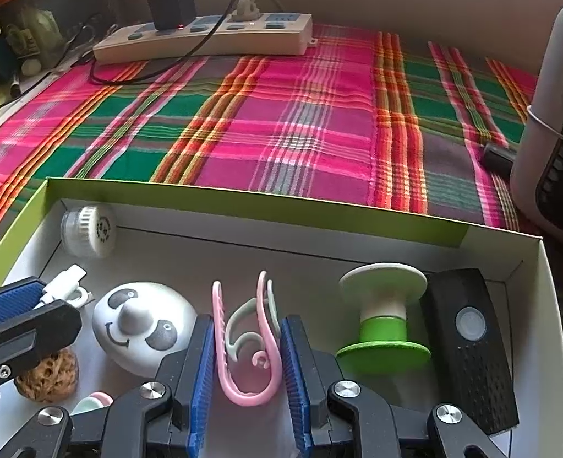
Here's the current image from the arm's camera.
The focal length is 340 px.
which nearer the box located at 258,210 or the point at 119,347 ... the point at 119,347
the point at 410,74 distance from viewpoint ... 27.4 cm
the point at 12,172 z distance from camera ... 20.9 cm
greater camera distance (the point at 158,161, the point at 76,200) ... the point at 158,161
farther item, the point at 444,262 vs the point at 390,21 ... the point at 390,21
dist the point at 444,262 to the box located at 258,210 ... 8.0 cm
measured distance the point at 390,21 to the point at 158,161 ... 35.3 cm
